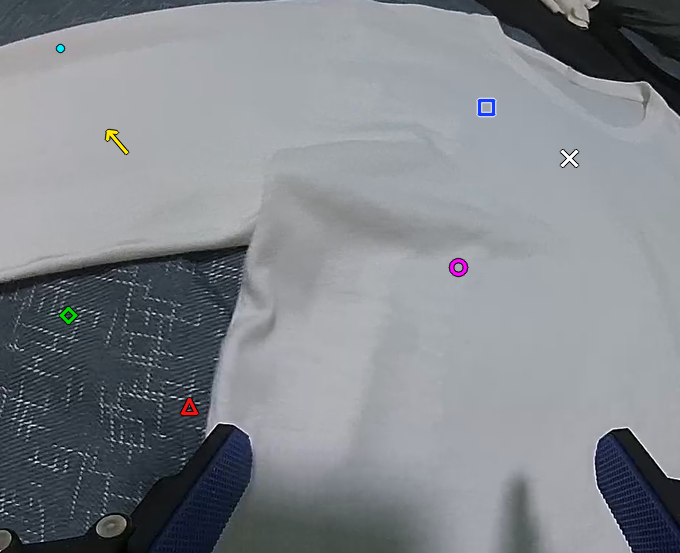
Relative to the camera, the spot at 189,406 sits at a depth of 0.123 m.
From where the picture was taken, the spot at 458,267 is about 0.172 m away.
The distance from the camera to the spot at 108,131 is 0.166 m.
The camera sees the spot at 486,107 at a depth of 0.252 m.
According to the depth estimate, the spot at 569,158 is 0.252 m from the camera.
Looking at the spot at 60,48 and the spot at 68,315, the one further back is the spot at 60,48.
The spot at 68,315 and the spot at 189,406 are 0.048 m apart.
